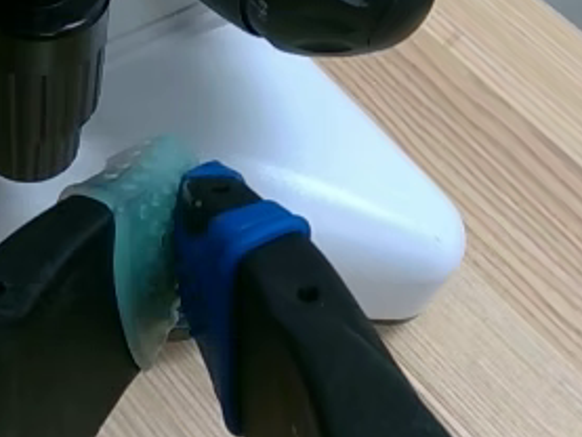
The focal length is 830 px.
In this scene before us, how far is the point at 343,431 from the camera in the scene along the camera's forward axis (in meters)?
0.072

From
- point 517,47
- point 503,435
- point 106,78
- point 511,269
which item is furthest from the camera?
point 517,47

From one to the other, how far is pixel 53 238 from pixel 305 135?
5.79 inches

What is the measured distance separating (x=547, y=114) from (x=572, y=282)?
0.279 ft

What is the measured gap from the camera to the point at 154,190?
4.67 inches

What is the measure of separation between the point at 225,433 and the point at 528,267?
0.130 m

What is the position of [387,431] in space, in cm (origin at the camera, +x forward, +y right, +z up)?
(7.2, 0.8, -1.8)

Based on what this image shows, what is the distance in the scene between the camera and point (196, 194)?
0.381ft

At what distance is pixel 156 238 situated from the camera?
0.118 meters

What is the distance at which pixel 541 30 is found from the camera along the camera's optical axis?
0.389 m

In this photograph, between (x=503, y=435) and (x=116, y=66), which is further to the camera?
(x=503, y=435)

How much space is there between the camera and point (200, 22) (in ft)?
0.763

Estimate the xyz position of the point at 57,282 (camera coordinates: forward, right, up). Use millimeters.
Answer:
(93, -27, -7)

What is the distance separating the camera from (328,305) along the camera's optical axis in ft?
0.296

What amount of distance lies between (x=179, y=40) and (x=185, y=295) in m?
0.128

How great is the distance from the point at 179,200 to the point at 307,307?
3.8 cm

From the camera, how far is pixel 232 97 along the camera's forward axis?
0.765 ft

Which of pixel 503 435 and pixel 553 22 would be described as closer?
pixel 503 435

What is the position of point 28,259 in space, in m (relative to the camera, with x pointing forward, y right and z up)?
(0.095, -0.031, -0.005)

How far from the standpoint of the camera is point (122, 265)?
0.360ft

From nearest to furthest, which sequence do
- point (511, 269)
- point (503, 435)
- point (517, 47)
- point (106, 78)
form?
point (106, 78) → point (503, 435) → point (511, 269) → point (517, 47)

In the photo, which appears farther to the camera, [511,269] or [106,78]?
[511,269]

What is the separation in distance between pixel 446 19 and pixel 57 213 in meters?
0.305
